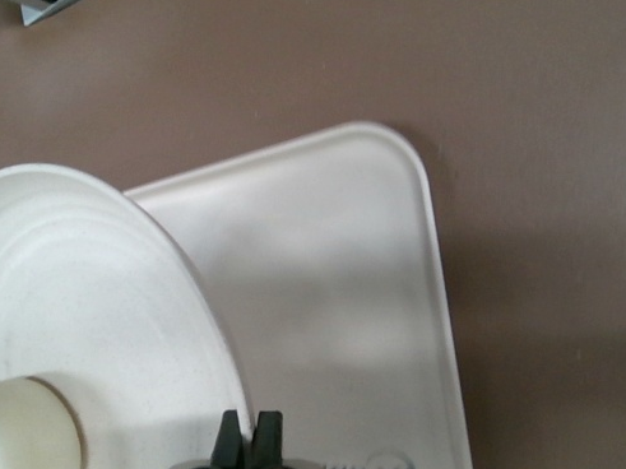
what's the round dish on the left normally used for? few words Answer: serving food
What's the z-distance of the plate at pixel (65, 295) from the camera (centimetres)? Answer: 19.5 centimeters
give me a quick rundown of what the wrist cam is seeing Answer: A round white plate overlaps a pale rectangular tray with rounded corners, both on a brown surface. A cream-coloured rounded object sits on the plate at the lower left, and dark gripper fingertips show at the bottom edge. There's also a bit of something metallic-looking in the top left corner.
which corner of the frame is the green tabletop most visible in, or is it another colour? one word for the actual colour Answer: Brown
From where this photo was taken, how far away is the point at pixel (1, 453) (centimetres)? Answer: 16.6 centimeters
